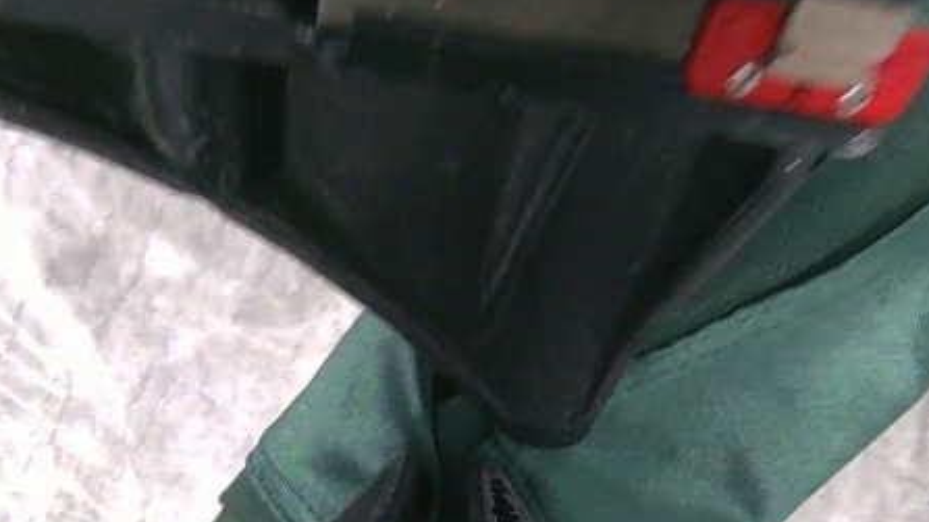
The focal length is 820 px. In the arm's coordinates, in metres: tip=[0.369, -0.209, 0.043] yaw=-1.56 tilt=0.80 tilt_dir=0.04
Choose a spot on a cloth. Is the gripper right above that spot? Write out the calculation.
Cloth: at (915, 244)
Going straight down, the gripper lands at: (447, 469)
Gap right in the image ≈ 0.093 m
Gap up in the image ≈ 0.045 m
Image right, in the arm's axes = (cos(yaw), sin(yaw)) = (cos(-1.56), sin(-1.56)) = (0.011, -1.000)
Image up, in the arm's axes = (-sin(yaw), cos(yaw)) = (1.000, 0.011)
Move = gap right * image right + gap up * image up = 0.093 * (0.011, -1.000) + 0.045 * (1.000, 0.011) = (0.046, -0.093) m
Target = tip + move = (0.369, -0.209) + (0.046, -0.093) = (0.415, -0.302) m
Distance to move = sqrt(0.046^2 + (-0.093)^2) = 0.104 m
Lined up (within 0.02 m)? 0.104 >= 0.02, so no
